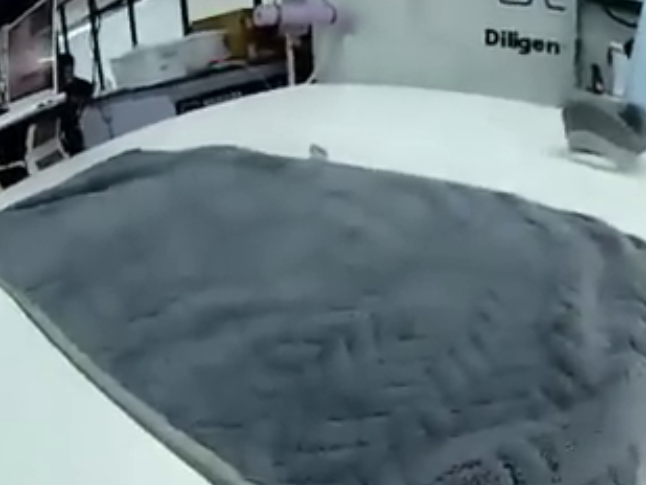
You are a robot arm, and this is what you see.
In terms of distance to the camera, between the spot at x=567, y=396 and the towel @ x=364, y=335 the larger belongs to the towel @ x=364, y=335.
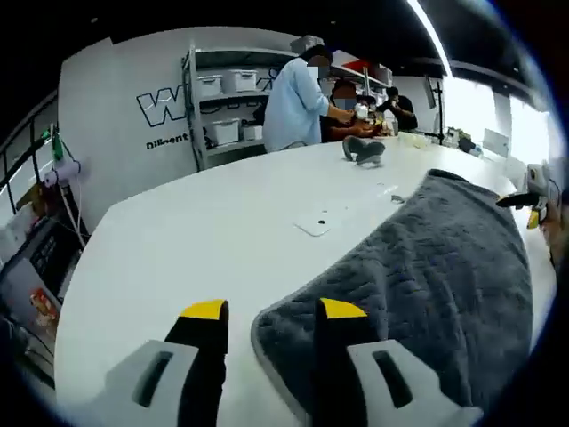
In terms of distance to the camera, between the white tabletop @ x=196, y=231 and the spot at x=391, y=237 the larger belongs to the white tabletop @ x=196, y=231.
